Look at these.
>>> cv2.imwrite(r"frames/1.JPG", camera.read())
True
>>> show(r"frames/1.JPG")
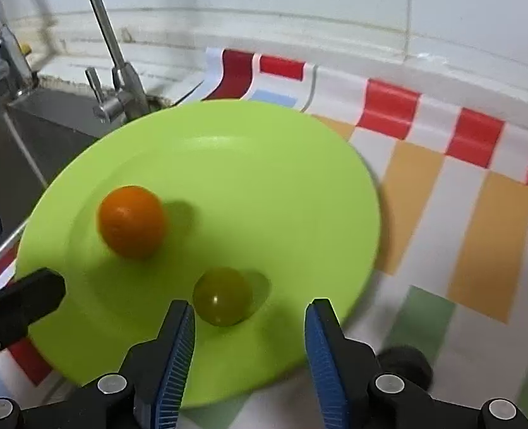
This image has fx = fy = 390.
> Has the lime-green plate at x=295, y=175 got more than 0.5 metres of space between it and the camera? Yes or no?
No
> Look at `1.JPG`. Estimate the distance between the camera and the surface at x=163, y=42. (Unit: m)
About 0.374 metres.
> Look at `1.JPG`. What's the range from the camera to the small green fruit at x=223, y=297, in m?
Depth: 0.176 metres.
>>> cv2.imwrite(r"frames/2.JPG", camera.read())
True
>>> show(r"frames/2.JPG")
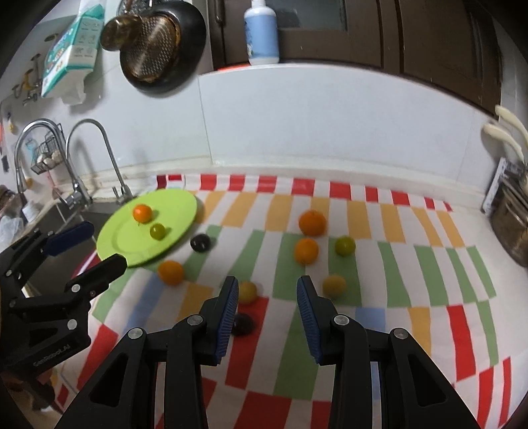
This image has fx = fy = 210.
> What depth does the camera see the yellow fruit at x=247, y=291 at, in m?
It's 0.214 metres away.
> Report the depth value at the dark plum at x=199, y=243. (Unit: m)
Close to 0.282 metres.
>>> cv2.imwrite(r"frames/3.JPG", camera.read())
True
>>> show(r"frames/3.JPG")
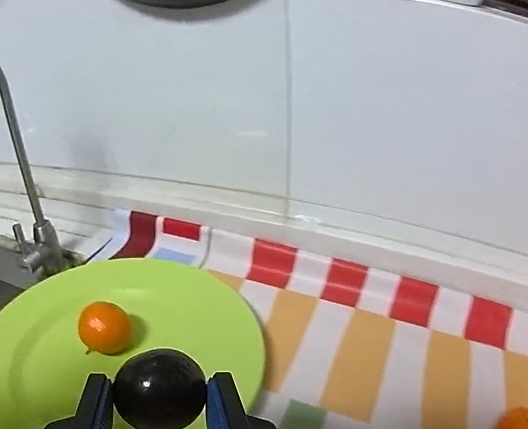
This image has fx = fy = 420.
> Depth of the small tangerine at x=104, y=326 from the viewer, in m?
I'd say 0.272 metres.
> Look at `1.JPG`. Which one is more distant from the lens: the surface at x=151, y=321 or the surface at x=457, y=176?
The farther one is the surface at x=457, y=176.
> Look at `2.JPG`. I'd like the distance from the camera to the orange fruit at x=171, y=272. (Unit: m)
0.235 metres from the camera.
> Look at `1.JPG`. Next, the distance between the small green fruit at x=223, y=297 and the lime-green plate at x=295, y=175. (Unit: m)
I get 0.097 metres.
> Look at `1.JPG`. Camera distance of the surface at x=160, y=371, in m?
0.084 metres.
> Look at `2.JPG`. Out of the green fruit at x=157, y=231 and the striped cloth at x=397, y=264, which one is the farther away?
The green fruit is more distant.
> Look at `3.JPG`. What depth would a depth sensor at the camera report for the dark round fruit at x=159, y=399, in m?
Approximately 0.107 metres.
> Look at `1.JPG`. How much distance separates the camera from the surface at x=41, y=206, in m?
Maybe 0.241 metres.
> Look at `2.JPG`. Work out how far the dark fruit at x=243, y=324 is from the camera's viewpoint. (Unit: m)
I'd say 0.184 metres.
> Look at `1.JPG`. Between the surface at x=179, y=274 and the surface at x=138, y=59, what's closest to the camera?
The surface at x=179, y=274 is closer.
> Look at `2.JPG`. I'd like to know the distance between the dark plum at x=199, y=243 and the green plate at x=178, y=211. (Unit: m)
Around 0.124 metres.
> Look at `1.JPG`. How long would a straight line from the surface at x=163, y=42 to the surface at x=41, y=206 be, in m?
roughly 0.227 metres
